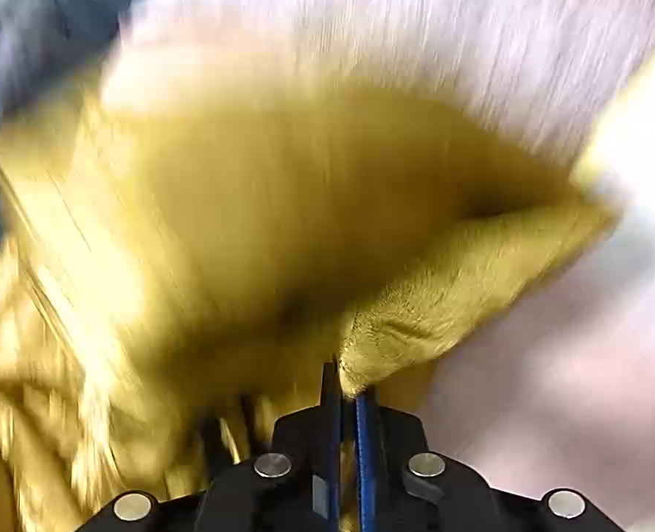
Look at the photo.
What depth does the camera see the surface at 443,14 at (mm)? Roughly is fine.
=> ~178 millimeters
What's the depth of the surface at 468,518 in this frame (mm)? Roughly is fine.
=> ~60 millimeters
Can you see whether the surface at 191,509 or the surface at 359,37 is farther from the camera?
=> the surface at 359,37
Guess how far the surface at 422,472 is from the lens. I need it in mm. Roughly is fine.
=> ~72 millimeters
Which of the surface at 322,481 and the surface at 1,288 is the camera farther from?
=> the surface at 1,288
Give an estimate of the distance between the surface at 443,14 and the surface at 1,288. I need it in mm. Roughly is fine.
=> ~492 millimeters
